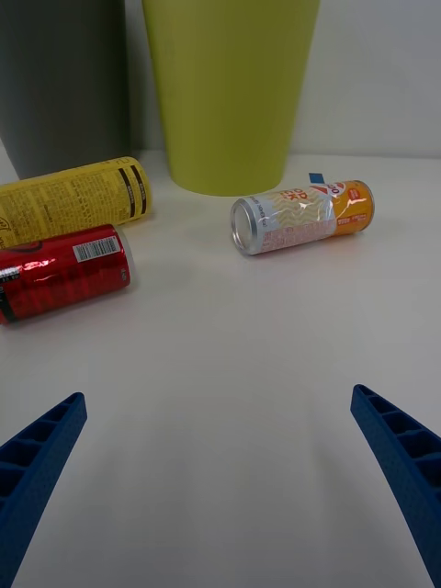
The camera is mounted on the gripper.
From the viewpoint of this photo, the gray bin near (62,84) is 37.7 cm away.
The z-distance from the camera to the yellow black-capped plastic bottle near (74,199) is 32.8 cm.
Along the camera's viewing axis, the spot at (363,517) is 16.9 cm out.
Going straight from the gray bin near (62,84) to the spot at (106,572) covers 42.5 cm.
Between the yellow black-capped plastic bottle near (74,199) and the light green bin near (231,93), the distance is 19.1 cm.
